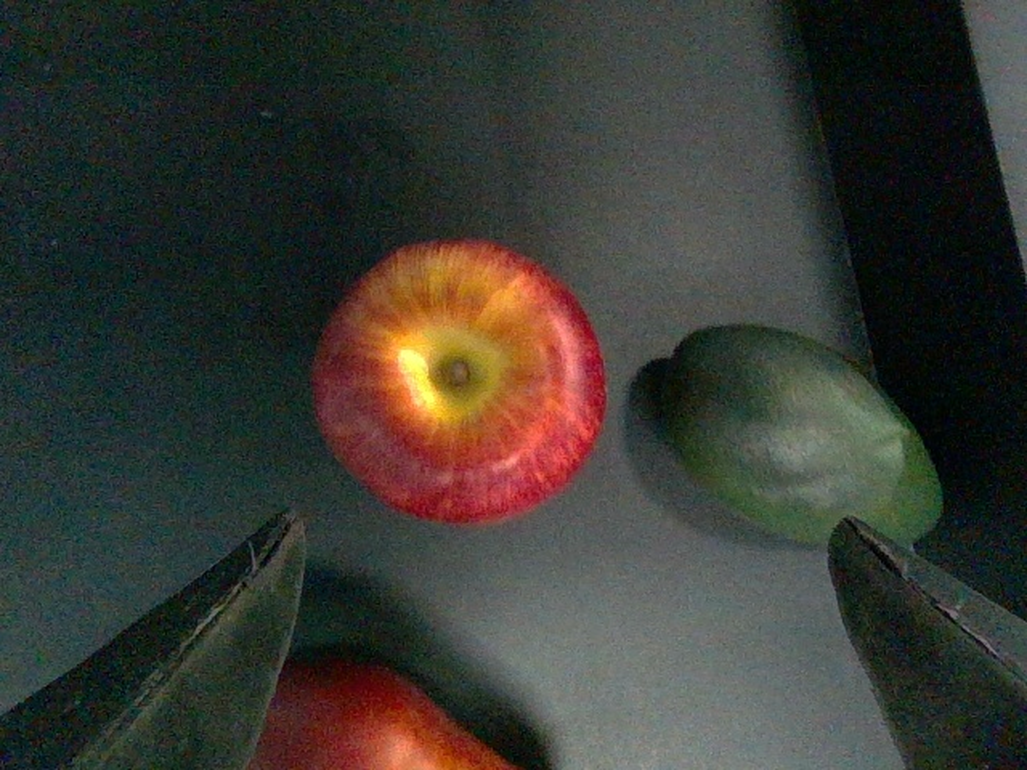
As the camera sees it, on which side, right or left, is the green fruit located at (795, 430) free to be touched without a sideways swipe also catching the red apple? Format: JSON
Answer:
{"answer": "right"}
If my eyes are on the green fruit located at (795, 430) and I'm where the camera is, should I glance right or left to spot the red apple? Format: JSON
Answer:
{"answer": "left"}
